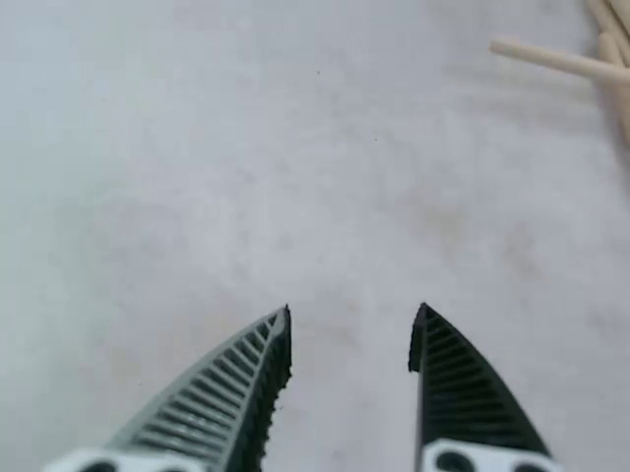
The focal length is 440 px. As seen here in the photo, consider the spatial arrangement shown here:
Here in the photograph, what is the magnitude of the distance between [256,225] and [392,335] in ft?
0.22

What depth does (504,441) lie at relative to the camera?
3.18 inches

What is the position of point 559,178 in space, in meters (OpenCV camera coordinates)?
(0.083, -0.020, 0.152)

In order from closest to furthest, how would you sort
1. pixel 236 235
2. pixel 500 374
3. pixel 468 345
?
1. pixel 468 345
2. pixel 500 374
3. pixel 236 235

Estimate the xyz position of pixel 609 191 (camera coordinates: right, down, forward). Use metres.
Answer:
(0.098, -0.015, 0.148)

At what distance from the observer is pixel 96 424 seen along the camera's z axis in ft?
0.59

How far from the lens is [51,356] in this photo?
7.42 inches

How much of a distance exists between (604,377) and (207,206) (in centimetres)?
15.3

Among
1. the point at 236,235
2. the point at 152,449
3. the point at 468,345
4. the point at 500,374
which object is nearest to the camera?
the point at 152,449

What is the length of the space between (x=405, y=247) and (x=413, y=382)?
0.154 ft

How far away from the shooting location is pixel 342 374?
0.525ft

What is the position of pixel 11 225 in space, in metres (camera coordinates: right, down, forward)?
(-0.138, -0.005, 0.203)

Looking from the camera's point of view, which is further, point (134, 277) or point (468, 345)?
point (134, 277)

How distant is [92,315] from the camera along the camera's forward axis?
187 millimetres

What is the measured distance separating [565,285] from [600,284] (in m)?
0.01

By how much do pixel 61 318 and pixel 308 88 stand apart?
142 mm

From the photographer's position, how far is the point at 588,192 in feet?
0.49

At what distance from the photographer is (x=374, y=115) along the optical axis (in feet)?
0.56

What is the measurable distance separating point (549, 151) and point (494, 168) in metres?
0.02

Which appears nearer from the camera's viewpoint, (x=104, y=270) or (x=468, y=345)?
(x=468, y=345)

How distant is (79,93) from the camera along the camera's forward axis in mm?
203

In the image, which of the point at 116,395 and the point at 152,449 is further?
the point at 116,395

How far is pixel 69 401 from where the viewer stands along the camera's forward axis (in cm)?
18.4
